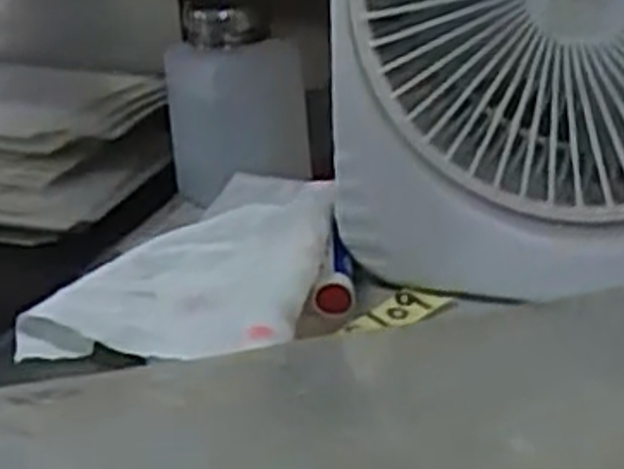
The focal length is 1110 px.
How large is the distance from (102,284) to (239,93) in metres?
0.134

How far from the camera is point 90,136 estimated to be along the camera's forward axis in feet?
1.823

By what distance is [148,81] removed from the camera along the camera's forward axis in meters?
0.631

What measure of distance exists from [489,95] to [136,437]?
215 millimetres

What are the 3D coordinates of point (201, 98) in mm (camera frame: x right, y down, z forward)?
(-54, -66, 536)

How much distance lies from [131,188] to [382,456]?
0.321 m

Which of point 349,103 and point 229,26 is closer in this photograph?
point 349,103

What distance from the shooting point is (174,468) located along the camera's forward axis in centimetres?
27.5

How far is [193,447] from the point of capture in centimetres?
28.1

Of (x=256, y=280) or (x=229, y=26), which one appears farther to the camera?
(x=229, y=26)

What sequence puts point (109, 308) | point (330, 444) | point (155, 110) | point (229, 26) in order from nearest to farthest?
point (330, 444) → point (109, 308) → point (229, 26) → point (155, 110)

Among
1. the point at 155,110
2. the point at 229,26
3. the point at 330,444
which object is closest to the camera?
the point at 330,444

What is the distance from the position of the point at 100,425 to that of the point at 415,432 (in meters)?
0.084

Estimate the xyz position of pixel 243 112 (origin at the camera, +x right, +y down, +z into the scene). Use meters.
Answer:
(-0.033, -0.059, 0.533)

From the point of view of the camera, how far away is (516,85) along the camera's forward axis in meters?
0.431

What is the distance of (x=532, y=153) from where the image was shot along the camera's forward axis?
45.4 cm

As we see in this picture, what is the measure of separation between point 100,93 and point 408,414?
0.367 metres

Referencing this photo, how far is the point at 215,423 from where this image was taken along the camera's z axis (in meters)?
0.292

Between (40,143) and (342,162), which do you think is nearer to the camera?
(342,162)

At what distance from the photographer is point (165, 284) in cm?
43.7

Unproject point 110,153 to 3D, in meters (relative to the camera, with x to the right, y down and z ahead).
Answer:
(-0.103, -0.041, 0.562)

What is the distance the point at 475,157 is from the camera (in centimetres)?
45.1

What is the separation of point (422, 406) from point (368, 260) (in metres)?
0.176
